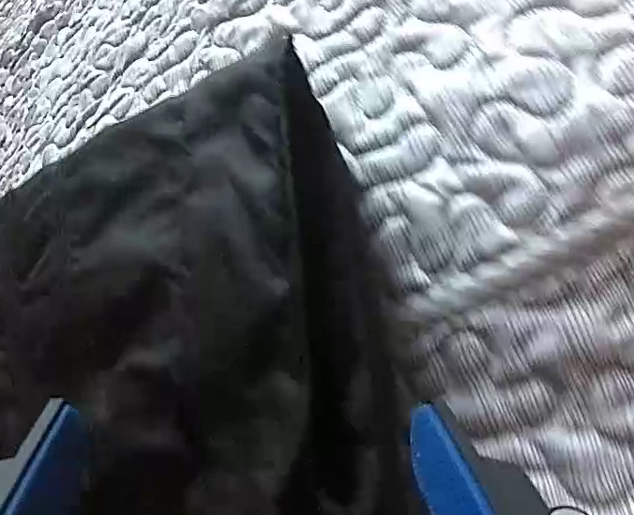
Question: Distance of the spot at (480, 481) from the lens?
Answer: About 9.0 cm

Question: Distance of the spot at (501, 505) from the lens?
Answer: About 8.4 cm

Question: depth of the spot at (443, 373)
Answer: About 18.8 cm

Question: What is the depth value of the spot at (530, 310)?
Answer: About 17.2 cm

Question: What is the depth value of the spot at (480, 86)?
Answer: About 18.7 cm

